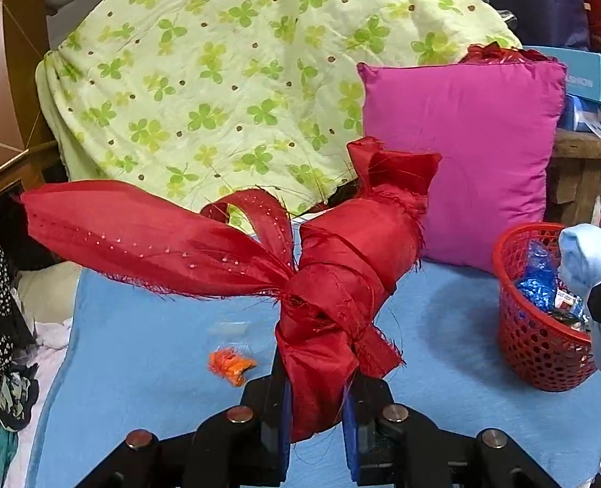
what's the real distance the pink cushion located at column 465, row 159 to the green clover-print quilt located at column 226, row 61
Answer:
847 mm
Can you measure the spot at column 419, row 103 to the blue cloth located at column 141, row 359?
Answer:
648 mm
Along the viewing direction, how far away is the pink cushion located at column 465, row 159?
Answer:
448 mm
Depth-wise, the blue cloth located at column 141, row 359 or the green clover-print quilt located at column 226, row 61: which comes first?
Answer:
The blue cloth
How far is the spot at column 117, row 266 from me, looking through this camera?
Answer:
94 mm
Which has the lower depth value, the spot at column 275, row 218 or the spot at column 66, row 233?
Answer:
The spot at column 66, row 233
Distance of the spot at column 477, row 177 from camera < 800 mm?
Answer:
Yes
